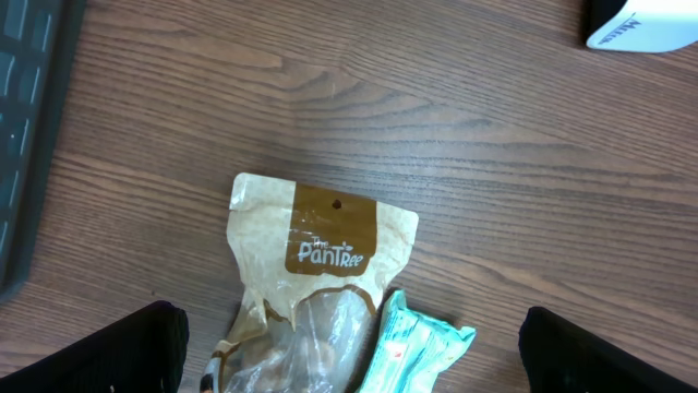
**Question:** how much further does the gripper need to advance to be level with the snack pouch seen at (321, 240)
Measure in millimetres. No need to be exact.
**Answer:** 142 mm ahead.

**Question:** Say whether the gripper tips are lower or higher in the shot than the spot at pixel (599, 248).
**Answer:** In the shot, the gripper tips appear lower than the spot at pixel (599, 248).

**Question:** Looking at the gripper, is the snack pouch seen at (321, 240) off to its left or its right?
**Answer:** Looks like left.

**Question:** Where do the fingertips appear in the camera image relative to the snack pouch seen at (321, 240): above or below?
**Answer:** The fingertips appear below the snack pouch seen at (321, 240) in the camera image.

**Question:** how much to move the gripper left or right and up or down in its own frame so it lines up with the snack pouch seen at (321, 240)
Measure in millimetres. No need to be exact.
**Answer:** It's 20 mm left and 66 mm down in the gripper's frame.

